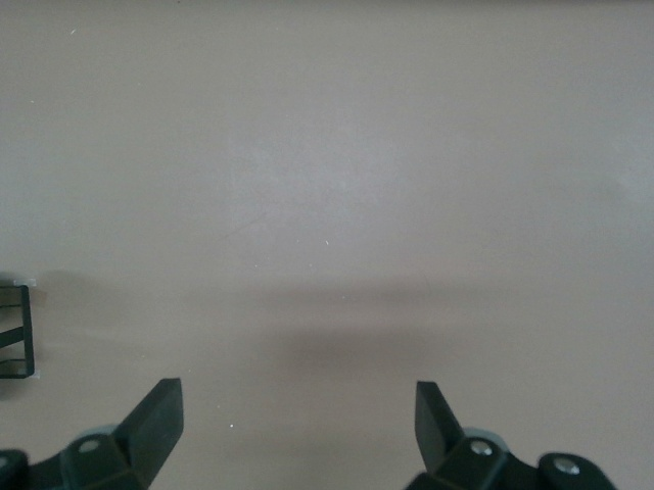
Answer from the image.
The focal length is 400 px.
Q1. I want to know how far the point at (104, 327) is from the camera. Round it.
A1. Looks like 22 in.

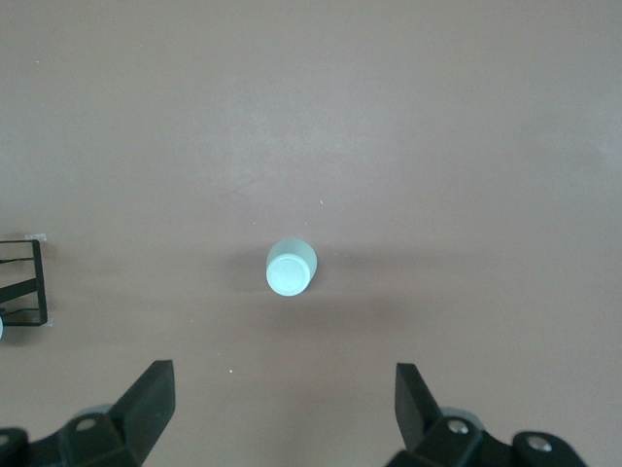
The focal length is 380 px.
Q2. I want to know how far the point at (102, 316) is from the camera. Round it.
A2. Looks like 23 in.

